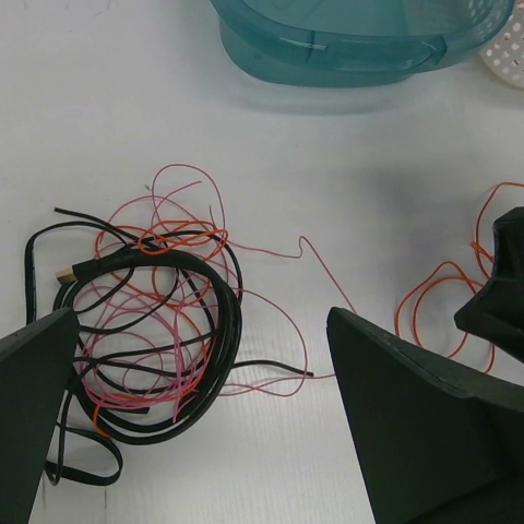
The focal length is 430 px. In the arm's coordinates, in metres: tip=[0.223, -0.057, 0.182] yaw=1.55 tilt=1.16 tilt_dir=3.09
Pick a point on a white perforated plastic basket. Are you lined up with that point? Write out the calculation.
White perforated plastic basket: at (520, 55)
Where the gripper would land, going straight down: (186, 354)
Offset right in the picture ~ 0.288 m
Offset up in the picture ~ 0.256 m
Picture right, in the arm's axes = (cos(yaw), sin(yaw)) = (cos(1.55), sin(1.55)) = (0.021, 1.000)
Picture up, in the arm's axes = (-sin(yaw), cos(yaw)) = (-1.000, 0.021)
Move = offset right * picture right + offset up * picture up = 0.288 * (0.021, 1.000) + 0.256 * (-1.000, 0.021) = (-0.250, 0.293) m
New position = tip + move = (0.223, -0.057) + (-0.250, 0.293) = (-0.027, 0.236) m
Length of the move = sqrt((-0.250)**2 + 0.293**2) = 0.385 m
Lined up (within 0.02 m)? 0.385 >= 0.02, so no
